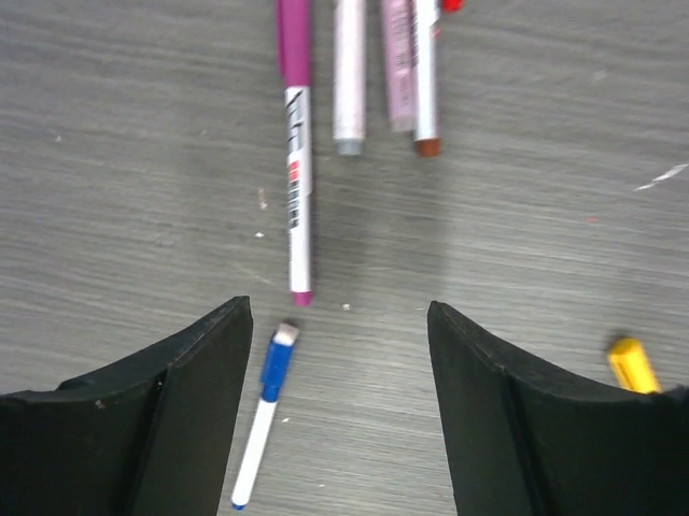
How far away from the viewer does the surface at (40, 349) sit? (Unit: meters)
roughly 0.223 meters
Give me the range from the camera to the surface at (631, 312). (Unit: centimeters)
roughly 20.8 centimeters
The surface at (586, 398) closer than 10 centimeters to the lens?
yes
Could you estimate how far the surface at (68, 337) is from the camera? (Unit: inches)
roughly 8.7 inches
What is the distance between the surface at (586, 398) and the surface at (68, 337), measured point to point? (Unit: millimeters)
roughly 242 millimeters
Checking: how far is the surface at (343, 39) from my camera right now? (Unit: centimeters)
roughly 17.6 centimeters
